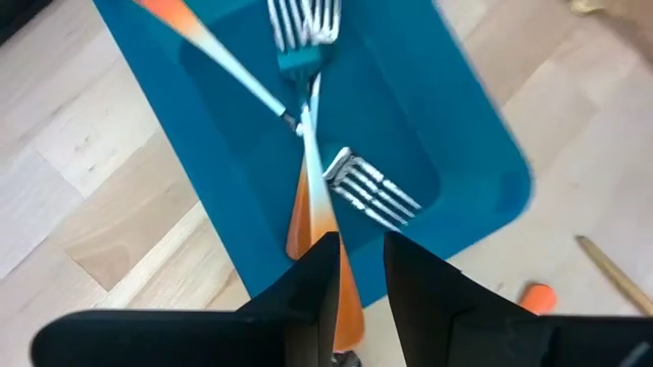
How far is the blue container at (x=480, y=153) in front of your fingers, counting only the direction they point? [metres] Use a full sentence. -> The blue container at (x=480, y=153) lies ahead of the gripper tips, along the gripper axis, by 0.06m.
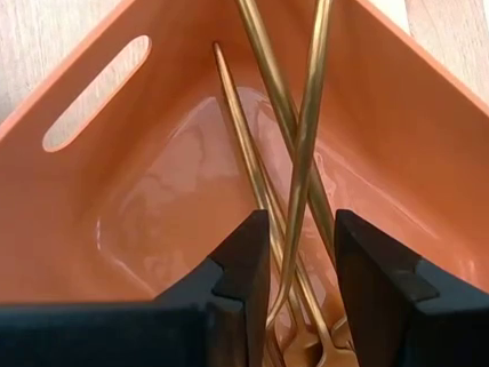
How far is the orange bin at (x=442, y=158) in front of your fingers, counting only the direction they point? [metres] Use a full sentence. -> The orange bin at (x=442, y=158) lies ahead of the gripper tips, along the gripper axis, by 0.04m.
